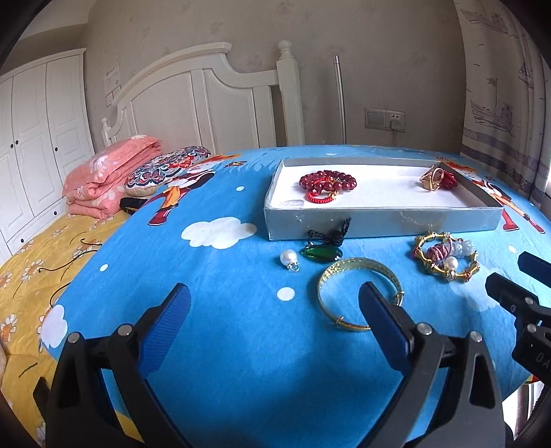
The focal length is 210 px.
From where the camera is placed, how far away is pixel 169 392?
86mm

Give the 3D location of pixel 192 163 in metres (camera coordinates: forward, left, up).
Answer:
(0.676, 0.286, 0.221)

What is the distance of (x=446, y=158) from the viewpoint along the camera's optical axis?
418 mm

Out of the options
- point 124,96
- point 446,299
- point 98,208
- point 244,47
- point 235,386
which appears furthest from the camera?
point 124,96

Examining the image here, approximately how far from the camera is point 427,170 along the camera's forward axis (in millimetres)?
290

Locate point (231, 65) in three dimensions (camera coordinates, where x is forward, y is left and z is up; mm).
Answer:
(773, 204, 755)

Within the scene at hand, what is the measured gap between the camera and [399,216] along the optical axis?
169mm

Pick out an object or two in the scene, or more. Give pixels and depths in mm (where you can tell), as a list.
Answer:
- white headboard (207, 97): 849 mm
- gold clip (432, 177): 254 mm
- pink folded blanket (110, 176): 763 mm
- patterned pillow (165, 169): 637 mm
- pearl (288, 257): 166 mm
- gold bangle (358, 276)

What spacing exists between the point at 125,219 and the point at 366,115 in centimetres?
108.1

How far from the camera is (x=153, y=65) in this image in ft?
2.529

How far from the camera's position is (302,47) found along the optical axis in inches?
25.56

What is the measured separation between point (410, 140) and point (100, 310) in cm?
103.7

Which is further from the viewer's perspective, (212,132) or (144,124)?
(144,124)

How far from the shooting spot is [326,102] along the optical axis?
2.492 feet

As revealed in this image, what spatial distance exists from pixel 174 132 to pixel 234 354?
1202 millimetres

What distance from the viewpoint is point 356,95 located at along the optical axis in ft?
2.302

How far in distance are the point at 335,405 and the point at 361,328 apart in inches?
1.98

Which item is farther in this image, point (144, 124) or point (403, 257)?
point (144, 124)
